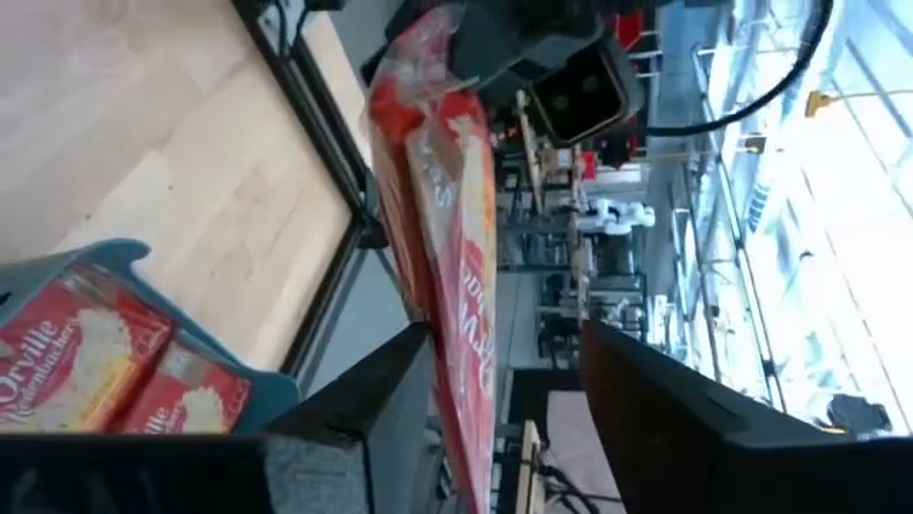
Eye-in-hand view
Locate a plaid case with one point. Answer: Not in the image.
